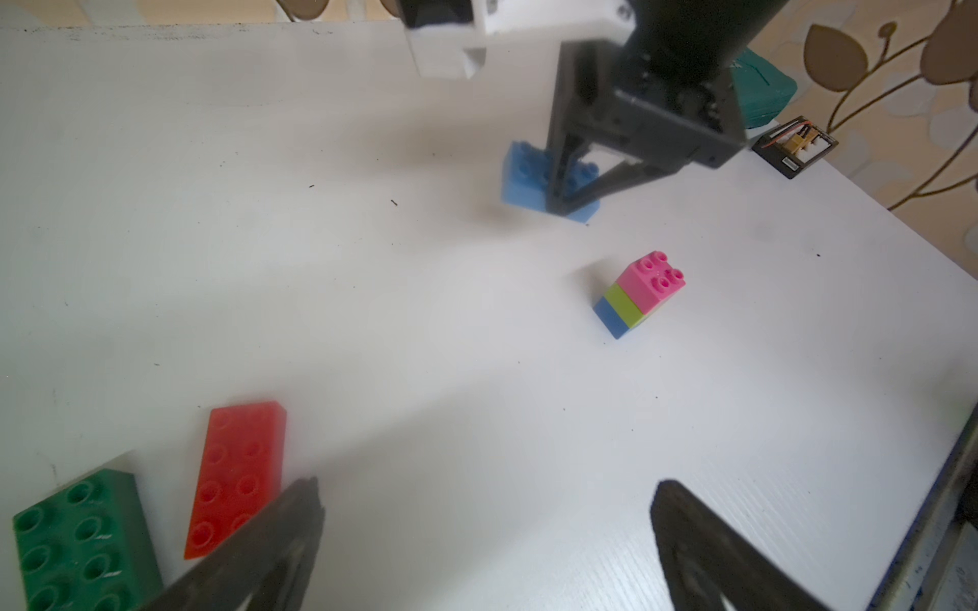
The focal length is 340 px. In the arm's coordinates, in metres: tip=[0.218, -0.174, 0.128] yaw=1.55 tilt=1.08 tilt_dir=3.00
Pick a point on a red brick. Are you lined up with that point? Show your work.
Red brick: at (238, 477)
Where the gripper would land if lowered straight down: (444, 525)
Offset right in the image ≈ -0.105 m
Offset up in the image ≈ 0.018 m
Image right, in the arm's axes = (cos(yaw), sin(yaw)) = (cos(1.55), sin(1.55)) = (0.021, 1.000)
Image up, in the arm's axes = (-sin(yaw), cos(yaw)) = (-1.000, 0.021)
Move = offset right * image right + offset up * image up = -0.105 * (0.021, 1.000) + 0.018 * (-1.000, 0.021) = (-0.020, -0.105) m
Target = tip + move = (0.218, -0.174) + (-0.020, -0.105) = (0.198, -0.279) m
Distance to move = sqrt((-0.020)^2 + (-0.105)^2) = 0.107 m
Lined up (within 0.02 m)? 0.107 >= 0.02, so no
